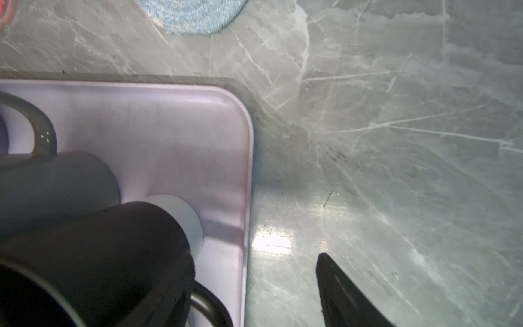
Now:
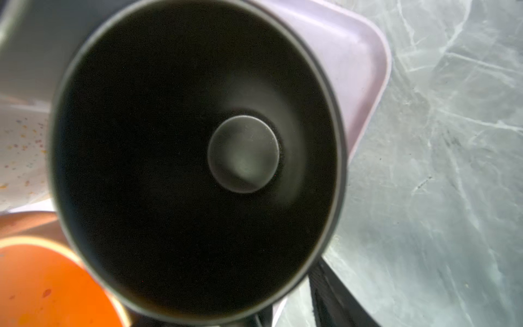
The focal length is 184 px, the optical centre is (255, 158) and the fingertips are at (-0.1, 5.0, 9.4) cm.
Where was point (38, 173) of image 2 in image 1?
out of view
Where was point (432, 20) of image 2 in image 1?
[281, 55]
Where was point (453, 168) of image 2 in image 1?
[346, 178]
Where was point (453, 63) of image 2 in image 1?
[312, 87]
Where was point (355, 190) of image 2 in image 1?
[271, 228]
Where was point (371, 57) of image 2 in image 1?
[237, 111]
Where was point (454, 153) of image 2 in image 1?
[343, 165]
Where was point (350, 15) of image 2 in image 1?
[201, 89]
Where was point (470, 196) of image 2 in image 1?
[370, 198]
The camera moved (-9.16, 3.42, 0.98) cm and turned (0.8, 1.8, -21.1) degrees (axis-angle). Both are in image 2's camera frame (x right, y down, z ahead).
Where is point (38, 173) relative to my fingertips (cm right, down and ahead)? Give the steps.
Match in image 1: out of view, so can't triangulate
Depth by eye ≈ 12.5 cm
Right of the camera = (x - centre x) × depth / focal length = (38 - 255) × 12.5 / 184 = -14.7 cm
Down from the camera = (y - centre y) × depth / focal length = (173 - 158) × 12.5 / 184 = 1.0 cm
Offset = (right, down, depth) - fingertips = (-14.7, 1.0, 12.5) - (-0.1, 5.0, 9.4) = (-14.6, -4.0, 3.1) cm
Is that point where the fingertips would close? no
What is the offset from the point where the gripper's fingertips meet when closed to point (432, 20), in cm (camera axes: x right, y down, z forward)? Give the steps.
Match in image 1: (281, 55)
Lens distortion: small
Without the rotation = (281, 55) rotated by (-0.8, -1.8, 21.1) degrees = (309, 74)
Disparity in x = 309 - 432 = -123 px
Pixels from centre = 309 - 255 = 54 px
Depth = (focal length × move right - pixels from centre × move ahead) / disparity = (184 × (-9.16) - 54 × 0.98) / (-123) = (-1685.44 - 52.92) / (-123) = -1738.36 / (-123) = 14.1 cm
Right of the camera ≈ 13.7 cm
Down from the camera ≈ -9.9 cm
Offset = (right, down, depth) - fingertips = (13.7, -9.9, 14.1) - (-0.1, 5.0, 9.4) = (13.8, -14.9, 4.7) cm
Is that point where the fingertips would close? no
